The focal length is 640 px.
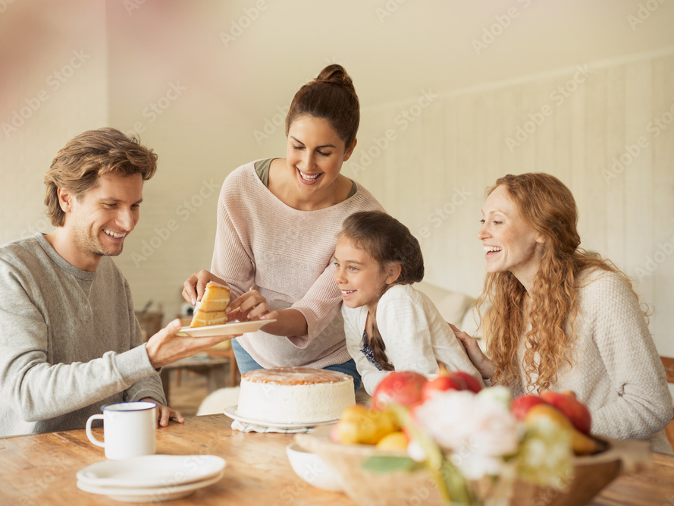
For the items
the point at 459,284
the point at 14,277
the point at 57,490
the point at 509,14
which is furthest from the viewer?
the point at 459,284

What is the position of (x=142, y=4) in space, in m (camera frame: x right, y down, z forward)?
(-1.74, -2.22, 5.75)

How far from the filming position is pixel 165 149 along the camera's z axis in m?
8.73

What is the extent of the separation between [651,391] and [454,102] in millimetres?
5728

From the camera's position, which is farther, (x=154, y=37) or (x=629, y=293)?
(x=154, y=37)

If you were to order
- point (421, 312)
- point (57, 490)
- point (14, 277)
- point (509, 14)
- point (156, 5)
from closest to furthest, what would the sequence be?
point (57, 490), point (14, 277), point (421, 312), point (509, 14), point (156, 5)

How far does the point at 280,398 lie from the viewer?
1561 millimetres

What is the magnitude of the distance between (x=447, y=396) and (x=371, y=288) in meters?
1.60

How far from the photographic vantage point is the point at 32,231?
20.0ft

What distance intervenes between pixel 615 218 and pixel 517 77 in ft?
5.63

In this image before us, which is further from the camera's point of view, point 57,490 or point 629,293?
point 629,293

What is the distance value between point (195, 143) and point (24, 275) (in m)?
7.39

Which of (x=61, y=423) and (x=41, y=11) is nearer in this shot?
(x=61, y=423)

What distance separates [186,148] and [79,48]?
265 centimetres

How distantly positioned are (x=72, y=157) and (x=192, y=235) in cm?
731

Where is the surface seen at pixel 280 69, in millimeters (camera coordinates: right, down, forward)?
(-573, -1874, 6562)

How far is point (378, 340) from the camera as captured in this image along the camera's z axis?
224 centimetres

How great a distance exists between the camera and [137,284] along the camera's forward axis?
28.0 ft

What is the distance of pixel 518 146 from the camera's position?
253 inches

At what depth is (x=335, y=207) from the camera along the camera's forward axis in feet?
7.83

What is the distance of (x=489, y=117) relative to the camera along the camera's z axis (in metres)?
6.66

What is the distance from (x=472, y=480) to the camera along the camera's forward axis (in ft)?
2.51

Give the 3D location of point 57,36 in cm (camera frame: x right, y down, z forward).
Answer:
(-268, -207, 618)
